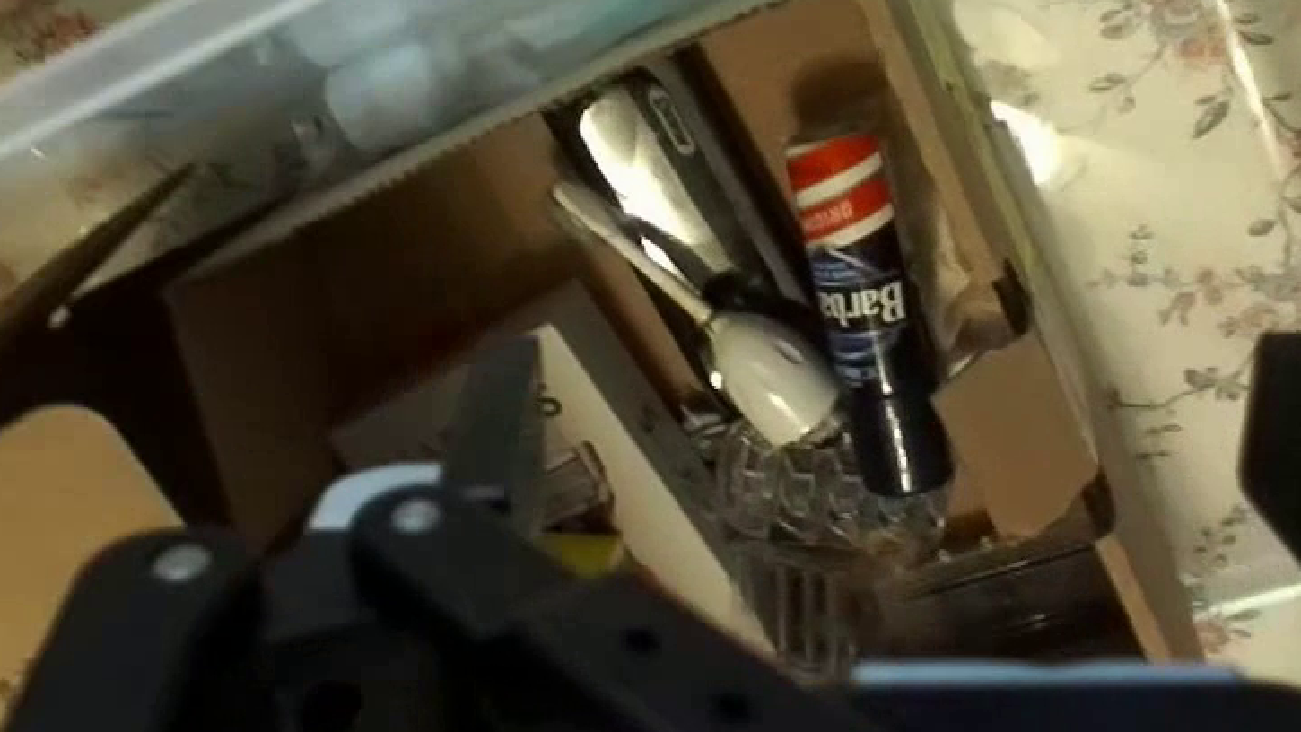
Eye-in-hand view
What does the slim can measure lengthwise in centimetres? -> 12.6 cm
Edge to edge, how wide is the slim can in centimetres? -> 3.1 cm
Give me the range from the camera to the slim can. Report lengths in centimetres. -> 42.8 cm
